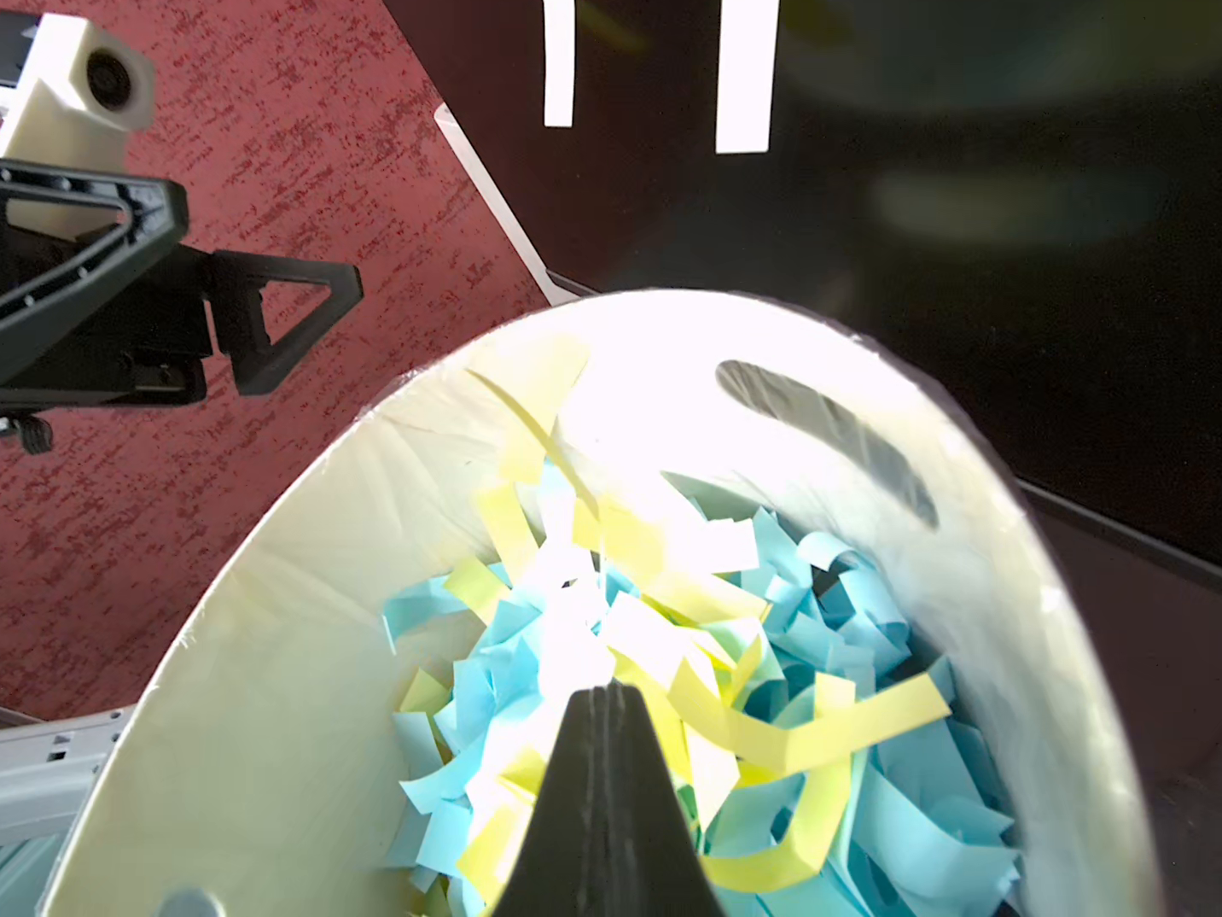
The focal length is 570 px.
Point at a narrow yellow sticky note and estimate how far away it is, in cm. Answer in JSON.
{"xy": [503, 516], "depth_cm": 29.1}
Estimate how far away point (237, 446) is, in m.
0.660
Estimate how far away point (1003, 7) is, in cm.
12.0
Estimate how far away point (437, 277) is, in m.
0.735
